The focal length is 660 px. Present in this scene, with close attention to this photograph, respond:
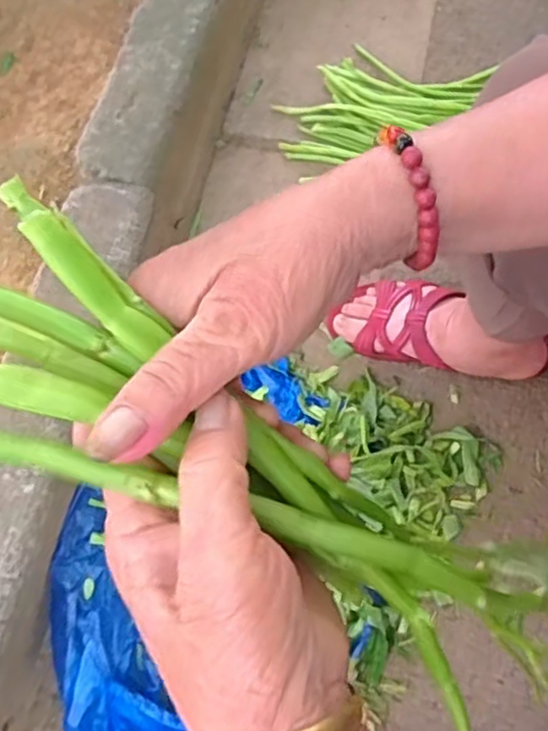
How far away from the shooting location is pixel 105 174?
699 mm

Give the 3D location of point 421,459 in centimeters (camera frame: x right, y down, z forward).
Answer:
(15.7, 9.6, 70.8)

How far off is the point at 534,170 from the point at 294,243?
0.319 feet

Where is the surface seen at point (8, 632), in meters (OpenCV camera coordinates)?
(-0.223, 0.221, 0.639)

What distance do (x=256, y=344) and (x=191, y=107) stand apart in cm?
61.9

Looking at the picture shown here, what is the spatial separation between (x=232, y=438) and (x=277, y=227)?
0.075 m

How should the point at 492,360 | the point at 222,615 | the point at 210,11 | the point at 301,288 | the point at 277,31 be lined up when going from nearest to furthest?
the point at 222,615
the point at 301,288
the point at 492,360
the point at 210,11
the point at 277,31

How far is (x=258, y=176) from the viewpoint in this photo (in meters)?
0.818

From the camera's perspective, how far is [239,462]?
0.228 meters

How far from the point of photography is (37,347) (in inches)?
9.81

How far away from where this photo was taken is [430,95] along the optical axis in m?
0.799

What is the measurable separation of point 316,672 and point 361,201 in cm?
15.8

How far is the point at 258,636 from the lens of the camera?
213 mm

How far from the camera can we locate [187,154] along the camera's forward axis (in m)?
0.784

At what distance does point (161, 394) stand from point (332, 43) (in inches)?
30.88

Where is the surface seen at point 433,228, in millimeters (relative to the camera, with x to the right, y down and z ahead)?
(61, -53, 244)

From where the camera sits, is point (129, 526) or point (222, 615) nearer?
point (222, 615)

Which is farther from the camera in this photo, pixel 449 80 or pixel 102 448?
pixel 449 80

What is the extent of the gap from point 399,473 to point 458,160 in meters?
0.509

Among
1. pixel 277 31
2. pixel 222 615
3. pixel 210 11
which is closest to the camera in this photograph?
pixel 222 615

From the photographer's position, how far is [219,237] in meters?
0.245

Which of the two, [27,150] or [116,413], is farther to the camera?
[27,150]

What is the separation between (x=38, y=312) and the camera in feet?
0.847
